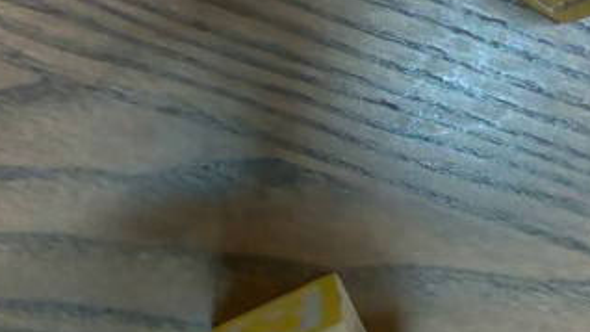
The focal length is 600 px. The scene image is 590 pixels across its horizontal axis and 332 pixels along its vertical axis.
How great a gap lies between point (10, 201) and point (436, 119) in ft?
0.295

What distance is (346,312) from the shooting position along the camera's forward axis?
0.336ft

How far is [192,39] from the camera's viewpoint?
12.2 centimetres

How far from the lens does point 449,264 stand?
12.5 centimetres

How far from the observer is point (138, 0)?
12.2 centimetres

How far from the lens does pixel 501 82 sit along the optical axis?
121 mm

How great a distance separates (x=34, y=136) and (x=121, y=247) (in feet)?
0.095

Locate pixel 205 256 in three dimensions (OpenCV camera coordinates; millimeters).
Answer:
(-19, 19, 126)

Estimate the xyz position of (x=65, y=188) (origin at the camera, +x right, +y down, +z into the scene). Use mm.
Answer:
(-47, 5, 125)

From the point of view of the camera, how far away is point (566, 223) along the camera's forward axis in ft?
0.404

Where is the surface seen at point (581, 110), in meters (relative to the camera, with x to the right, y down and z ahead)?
(0.058, -0.011, 0.121)

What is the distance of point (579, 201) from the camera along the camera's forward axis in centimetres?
12.3

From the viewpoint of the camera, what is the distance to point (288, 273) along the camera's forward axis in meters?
0.125

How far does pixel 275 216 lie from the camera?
0.409 ft

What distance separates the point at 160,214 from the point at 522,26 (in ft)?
0.270

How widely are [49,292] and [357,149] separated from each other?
7.2cm
